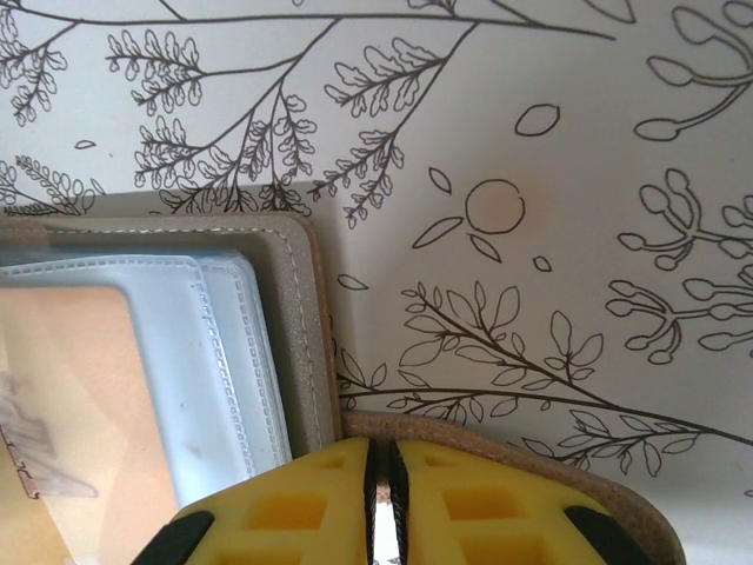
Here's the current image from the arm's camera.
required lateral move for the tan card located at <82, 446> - Left.
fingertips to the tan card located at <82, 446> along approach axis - 0.9 centimetres.
